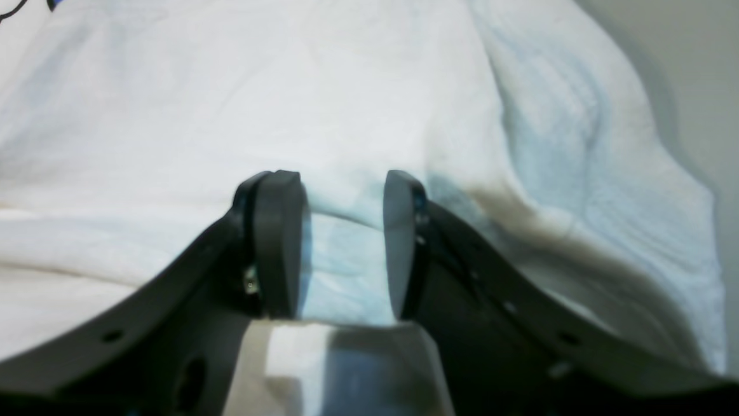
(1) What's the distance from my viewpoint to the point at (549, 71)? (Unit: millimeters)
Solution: 129 mm.
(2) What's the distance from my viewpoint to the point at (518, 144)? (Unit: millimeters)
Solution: 124 mm.
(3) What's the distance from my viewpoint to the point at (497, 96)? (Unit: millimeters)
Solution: 126 mm.
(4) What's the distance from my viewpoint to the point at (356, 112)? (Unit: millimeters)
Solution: 132 mm.
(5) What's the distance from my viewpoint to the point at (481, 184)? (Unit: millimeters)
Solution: 120 mm.
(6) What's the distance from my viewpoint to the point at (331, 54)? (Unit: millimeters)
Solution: 138 mm.
